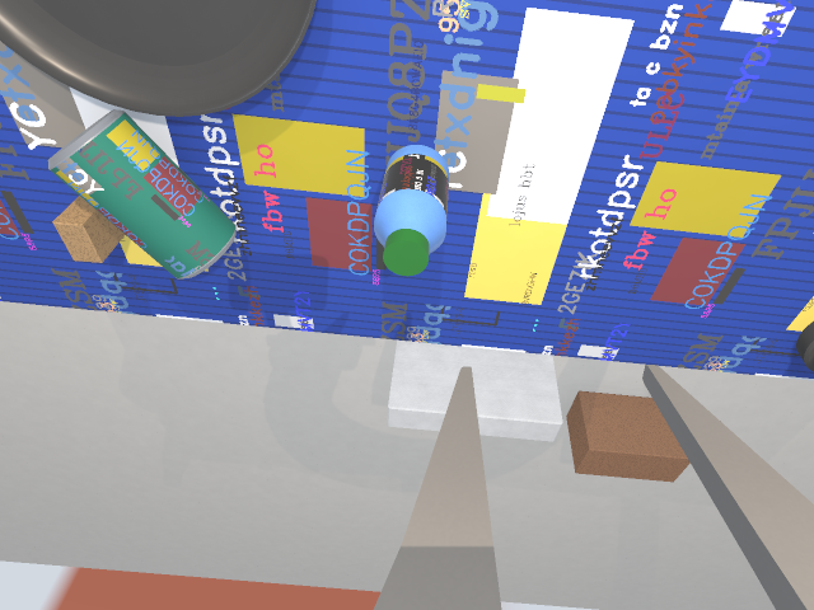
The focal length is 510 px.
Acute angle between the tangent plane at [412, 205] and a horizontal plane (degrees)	61
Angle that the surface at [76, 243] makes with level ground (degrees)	0
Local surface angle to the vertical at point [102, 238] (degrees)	0
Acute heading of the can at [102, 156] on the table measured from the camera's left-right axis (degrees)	58
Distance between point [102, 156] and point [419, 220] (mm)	223
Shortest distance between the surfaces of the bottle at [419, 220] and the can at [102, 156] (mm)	132
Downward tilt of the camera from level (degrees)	46
